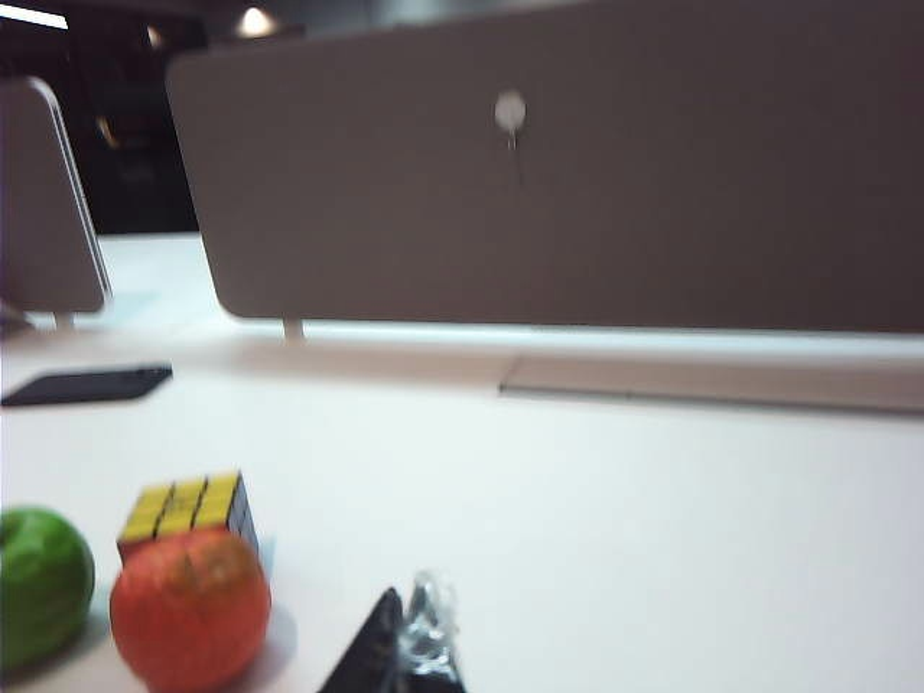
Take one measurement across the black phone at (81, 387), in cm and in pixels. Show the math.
Physical size ≈ 16.1 cm
Edges: (12, 393), (163, 380)
Size in pixels = sqrt((163 - 12)^2 + (393 - 380)^2) = 152 px
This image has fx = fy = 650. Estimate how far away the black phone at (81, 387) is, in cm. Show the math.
Depth = focal length * physical size / size in pixels = 650 * 16.1 / 152 = 68.8 cm
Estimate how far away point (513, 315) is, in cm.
72.0
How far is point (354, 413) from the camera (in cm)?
60.5
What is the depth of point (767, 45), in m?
0.550
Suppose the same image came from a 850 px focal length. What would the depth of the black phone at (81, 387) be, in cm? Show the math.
Depth = focal length * physical size / size in pixels = 850 * 16.1 / 152 = 90.0 cm
